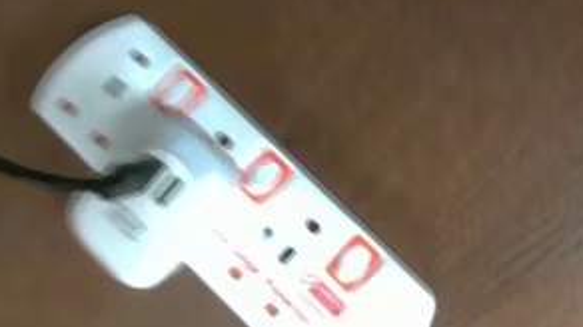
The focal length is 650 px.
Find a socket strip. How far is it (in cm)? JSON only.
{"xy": [304, 274], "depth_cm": 27.9}
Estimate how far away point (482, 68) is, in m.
0.296
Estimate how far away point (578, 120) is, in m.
0.289
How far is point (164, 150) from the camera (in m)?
0.259
